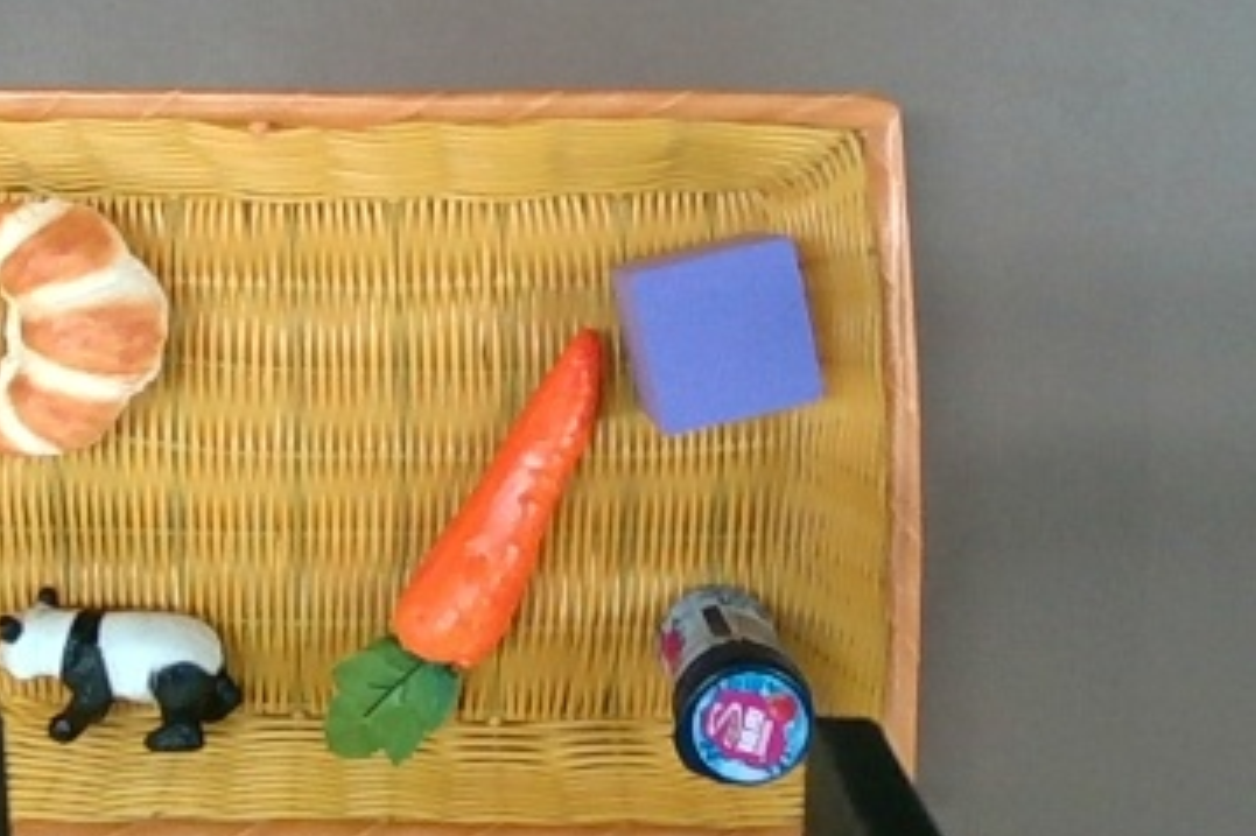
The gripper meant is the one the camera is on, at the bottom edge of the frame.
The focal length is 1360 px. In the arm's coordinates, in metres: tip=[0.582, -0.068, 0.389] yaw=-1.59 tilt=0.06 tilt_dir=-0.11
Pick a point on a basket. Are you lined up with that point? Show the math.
Basket: at (376, 260)
Going straight down, the gripper lands at: (462, 407)
Offset right in the image ≈ -0.034 m
Offset up in the image ≈ 0.060 m
Image right, in the arm's axes = (cos(yaw), sin(yaw)) = (cos(-1.59), sin(-1.59)) = (-0.019, -1.000)
Image up, in the arm's axes = (-sin(yaw), cos(yaw)) = (1.000, -0.019)
Move = offset right × image right + offset up × image up = -0.034 × (-0.019, -1.000) + 0.060 × (1.000, -0.019) = (0.061, 0.033) m
New position = tip + move = (0.582, -0.068) + (0.061, 0.033) = (0.643, -0.035) m
Distance to move = √(0.061² + 0.033²) = 0.069 m
Lined up (within 0.02 m)? 0.069 ≥ 0.02, so no
